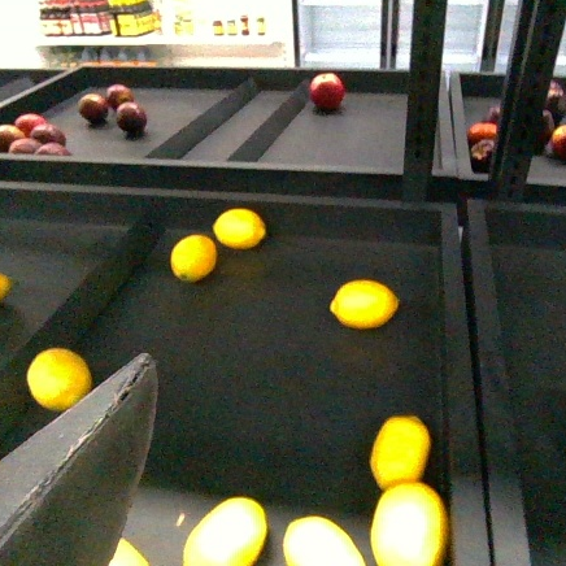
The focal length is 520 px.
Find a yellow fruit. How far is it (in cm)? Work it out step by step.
Position in the image: (212, 547)
Edges: (192, 531), (266, 531)
Size in the image = 266 - 192 = 74 px
Real size: about 6.6 cm
Depth = focal length * real size / size in the image = 520 * 6.6 / 74 = 46.4 cm
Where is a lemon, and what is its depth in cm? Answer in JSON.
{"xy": [59, 377], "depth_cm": 60.5}
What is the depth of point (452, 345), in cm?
59.9
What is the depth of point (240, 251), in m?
0.901
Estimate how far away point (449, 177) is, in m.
0.907
